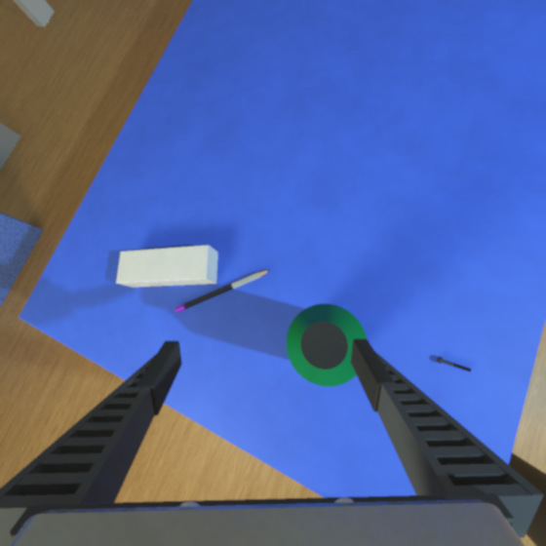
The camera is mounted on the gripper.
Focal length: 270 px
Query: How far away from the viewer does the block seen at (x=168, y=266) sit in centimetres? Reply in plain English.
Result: The block seen at (x=168, y=266) sits about 37.7 cm away.
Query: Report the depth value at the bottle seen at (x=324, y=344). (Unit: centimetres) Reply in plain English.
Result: The bottle seen at (x=324, y=344) sits about 17.4 cm away.
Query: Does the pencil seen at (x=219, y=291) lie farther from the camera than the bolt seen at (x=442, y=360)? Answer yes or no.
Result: Yes
